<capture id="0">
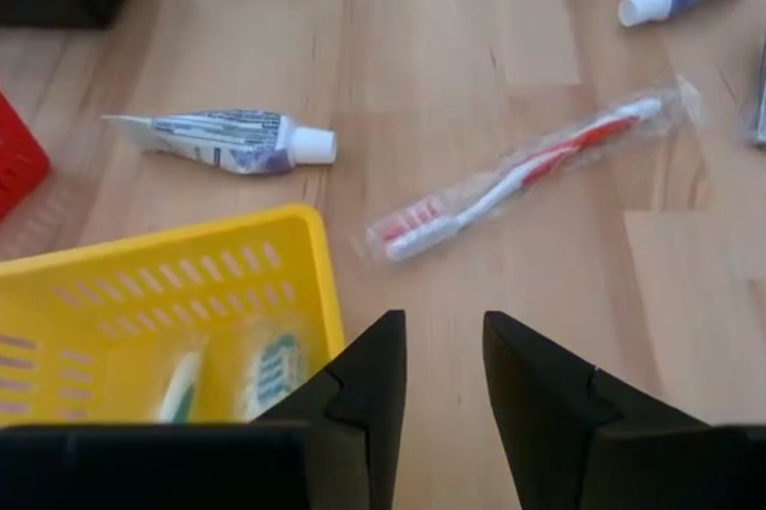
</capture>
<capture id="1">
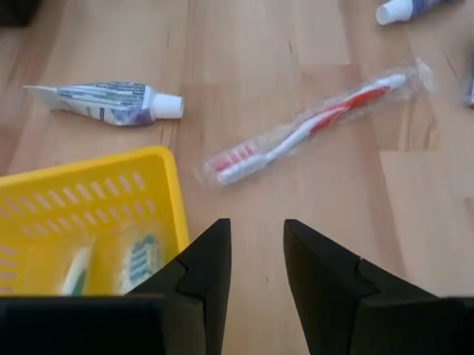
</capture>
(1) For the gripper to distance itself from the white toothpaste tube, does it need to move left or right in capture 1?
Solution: Right.
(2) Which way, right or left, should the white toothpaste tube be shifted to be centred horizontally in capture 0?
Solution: Right.
